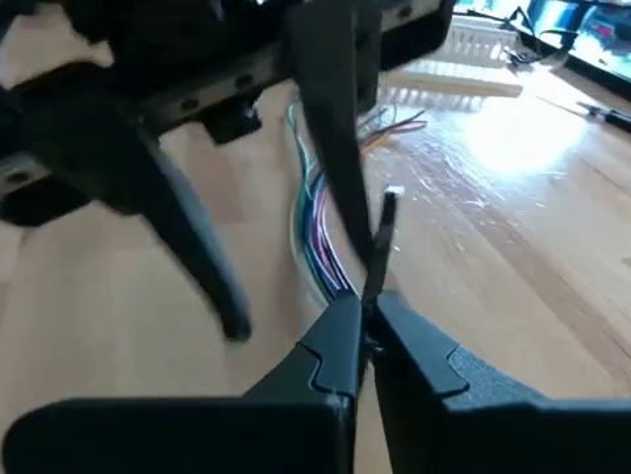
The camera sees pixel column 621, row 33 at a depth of 315.3 centimeters.
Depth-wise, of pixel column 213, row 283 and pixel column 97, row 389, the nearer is pixel column 213, row 283.
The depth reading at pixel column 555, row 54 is 57.5 centimeters.
